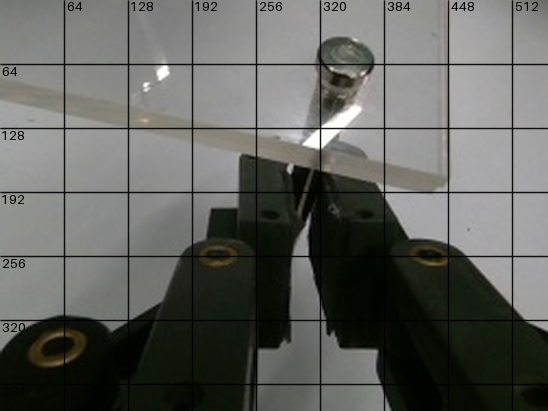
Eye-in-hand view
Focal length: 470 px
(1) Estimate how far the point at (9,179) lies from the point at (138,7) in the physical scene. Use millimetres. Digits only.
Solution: 57
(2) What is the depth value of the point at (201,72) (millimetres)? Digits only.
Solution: 121
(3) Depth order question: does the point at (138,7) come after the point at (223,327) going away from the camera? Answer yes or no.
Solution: yes
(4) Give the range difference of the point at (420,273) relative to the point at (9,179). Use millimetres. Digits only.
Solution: -45
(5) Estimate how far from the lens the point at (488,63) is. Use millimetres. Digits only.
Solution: 194
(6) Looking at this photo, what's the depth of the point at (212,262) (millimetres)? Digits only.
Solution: 69
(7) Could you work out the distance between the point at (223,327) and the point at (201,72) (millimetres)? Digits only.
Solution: 82
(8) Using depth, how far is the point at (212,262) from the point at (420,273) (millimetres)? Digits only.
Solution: 30
